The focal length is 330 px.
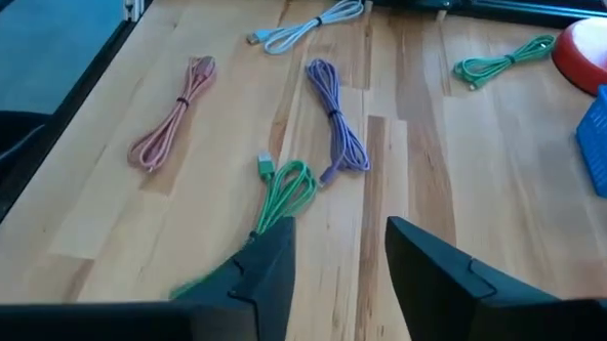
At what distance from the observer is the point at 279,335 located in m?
0.080

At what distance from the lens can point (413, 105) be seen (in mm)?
387

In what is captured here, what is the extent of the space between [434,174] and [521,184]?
0.298ft

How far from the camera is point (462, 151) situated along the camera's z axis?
0.353 m

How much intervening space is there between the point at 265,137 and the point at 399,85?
179 mm

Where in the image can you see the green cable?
(285, 193)

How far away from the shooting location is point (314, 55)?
1.403 ft

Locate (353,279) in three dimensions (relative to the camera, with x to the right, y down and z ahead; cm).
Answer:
(4.2, 9.2, 28.0)

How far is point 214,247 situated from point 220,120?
0.144 metres

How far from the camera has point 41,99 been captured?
147.8 centimetres

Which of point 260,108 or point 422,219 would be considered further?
point 260,108

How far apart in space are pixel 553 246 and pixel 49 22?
7.619 feet

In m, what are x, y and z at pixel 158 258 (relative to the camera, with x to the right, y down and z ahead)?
(-0.124, 0.075, 0.285)

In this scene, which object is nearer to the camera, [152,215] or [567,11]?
[152,215]

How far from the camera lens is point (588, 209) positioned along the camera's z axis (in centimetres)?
31.9

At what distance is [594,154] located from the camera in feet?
1.095

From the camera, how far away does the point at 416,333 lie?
8.0cm

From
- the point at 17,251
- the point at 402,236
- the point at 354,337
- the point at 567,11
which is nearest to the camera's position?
the point at 402,236
